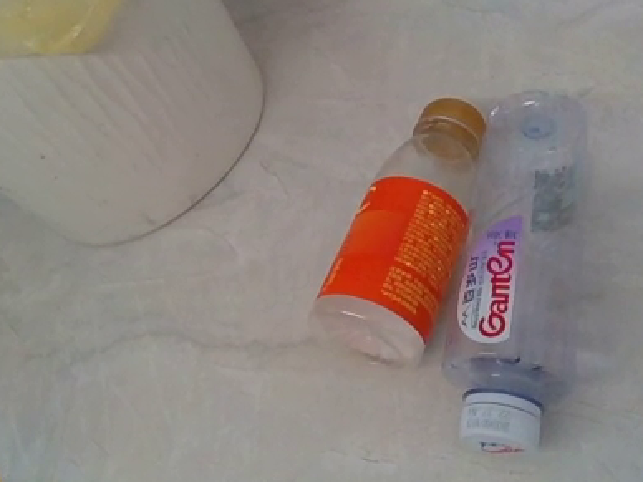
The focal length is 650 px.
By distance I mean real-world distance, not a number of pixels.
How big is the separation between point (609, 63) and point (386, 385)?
0.240 metres

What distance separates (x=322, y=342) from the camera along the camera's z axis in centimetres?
37.0

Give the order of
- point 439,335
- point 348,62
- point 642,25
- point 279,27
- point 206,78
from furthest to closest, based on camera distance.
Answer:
point 279,27 > point 348,62 > point 206,78 > point 642,25 > point 439,335

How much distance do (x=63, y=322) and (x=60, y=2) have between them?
0.235 meters

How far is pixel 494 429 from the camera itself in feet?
0.854

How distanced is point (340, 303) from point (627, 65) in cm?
23.8

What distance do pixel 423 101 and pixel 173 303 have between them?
220mm

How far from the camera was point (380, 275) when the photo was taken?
0.304 meters

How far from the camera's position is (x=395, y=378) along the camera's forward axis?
0.338m

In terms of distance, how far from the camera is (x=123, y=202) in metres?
0.462

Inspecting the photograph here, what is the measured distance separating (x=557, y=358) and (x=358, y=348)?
10.0cm

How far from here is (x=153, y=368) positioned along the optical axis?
1.356ft

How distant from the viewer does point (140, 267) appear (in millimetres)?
476

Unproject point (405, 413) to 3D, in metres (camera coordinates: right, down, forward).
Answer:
(0.042, 0.086, 0.324)

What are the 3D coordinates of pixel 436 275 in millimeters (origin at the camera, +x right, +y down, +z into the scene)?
(55, 17, 315)

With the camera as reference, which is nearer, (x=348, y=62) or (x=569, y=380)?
(x=569, y=380)

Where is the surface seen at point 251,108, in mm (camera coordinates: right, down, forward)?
(-55, -103, 504)

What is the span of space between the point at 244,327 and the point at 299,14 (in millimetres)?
317

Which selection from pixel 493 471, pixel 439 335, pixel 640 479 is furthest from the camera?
pixel 439 335

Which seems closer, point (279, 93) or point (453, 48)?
point (453, 48)

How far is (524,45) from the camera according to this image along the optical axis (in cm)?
43.9

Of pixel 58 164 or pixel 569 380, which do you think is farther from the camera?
pixel 58 164

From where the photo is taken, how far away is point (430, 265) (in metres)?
0.313
